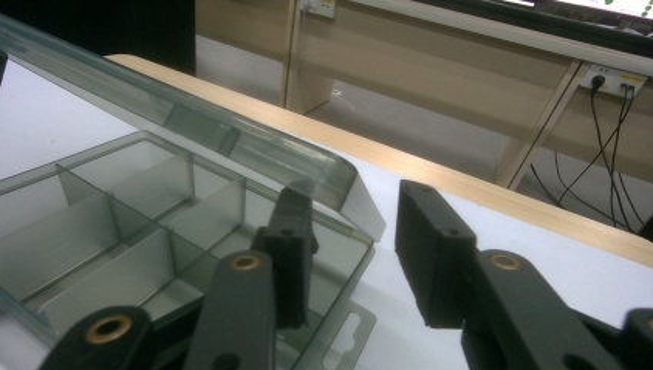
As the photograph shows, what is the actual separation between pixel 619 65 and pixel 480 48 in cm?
45.7

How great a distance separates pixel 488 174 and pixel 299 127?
5.597ft

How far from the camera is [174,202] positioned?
247 mm

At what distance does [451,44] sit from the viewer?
1.40 m

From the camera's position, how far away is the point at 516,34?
1056 millimetres

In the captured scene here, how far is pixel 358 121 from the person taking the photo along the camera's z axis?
2.14 m

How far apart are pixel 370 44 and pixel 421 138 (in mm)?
782

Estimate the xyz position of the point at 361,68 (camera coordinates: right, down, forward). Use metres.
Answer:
(0.166, -0.554, 1.608)

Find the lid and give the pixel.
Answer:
(191, 116)

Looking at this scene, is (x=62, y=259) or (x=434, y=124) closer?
(x=62, y=259)

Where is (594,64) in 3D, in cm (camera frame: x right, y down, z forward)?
(96.6, -43.5, 120.5)

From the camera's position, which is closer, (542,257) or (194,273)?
(194,273)

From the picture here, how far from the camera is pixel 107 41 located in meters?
1.01

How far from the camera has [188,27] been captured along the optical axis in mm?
1264

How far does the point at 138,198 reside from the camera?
21.8 centimetres

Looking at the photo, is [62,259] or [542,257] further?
[542,257]

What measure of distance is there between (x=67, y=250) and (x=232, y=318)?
0.607 ft

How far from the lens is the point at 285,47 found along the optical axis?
1.68 metres
